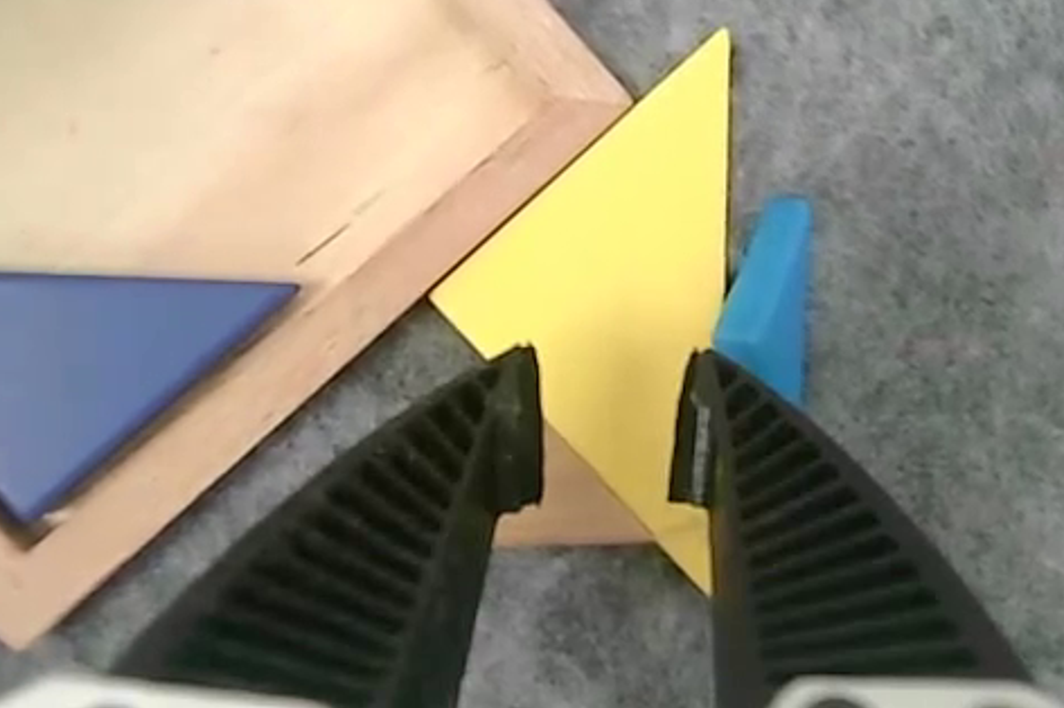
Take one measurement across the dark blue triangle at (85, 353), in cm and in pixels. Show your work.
Physical size ≈ 3.1 cm
Opposite edges: (80, 494), (89, 275)
Size in the image = √((89 − 80)² + (494 − 275)²) = 219 px
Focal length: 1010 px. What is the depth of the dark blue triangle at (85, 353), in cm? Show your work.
Depth = focal length × physical size / size in the image = 1010 × 3.1 / 219 = 14.3 cm
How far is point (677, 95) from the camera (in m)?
0.175
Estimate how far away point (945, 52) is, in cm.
19.9
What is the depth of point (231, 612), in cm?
8.4
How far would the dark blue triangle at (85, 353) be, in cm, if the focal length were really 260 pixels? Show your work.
Depth = focal length × physical size / size in the image = 260 × 3.1 / 219 = 3.7 cm
